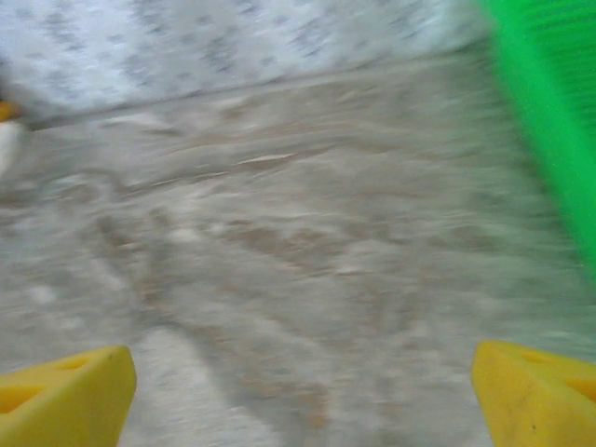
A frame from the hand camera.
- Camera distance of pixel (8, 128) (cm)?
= 48.5
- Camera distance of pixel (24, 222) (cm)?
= 41.8
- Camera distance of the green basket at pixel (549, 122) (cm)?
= 22.1
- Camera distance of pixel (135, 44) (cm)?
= 44.1
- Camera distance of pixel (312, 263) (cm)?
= 31.1
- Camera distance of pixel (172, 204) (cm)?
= 38.2
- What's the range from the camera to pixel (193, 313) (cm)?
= 31.0
